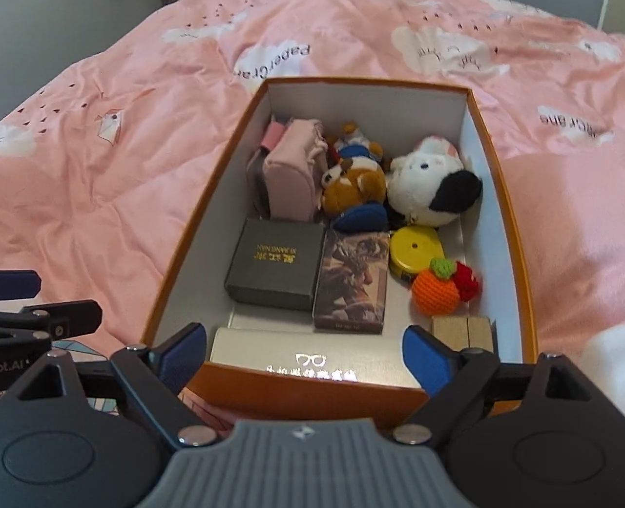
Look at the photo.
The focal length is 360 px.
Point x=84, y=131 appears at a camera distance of forty-six centimetres.
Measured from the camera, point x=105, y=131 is forty-seven centimetres away.
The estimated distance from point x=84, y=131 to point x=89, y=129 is one centimetre.
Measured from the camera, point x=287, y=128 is thirty-six centimetres away.
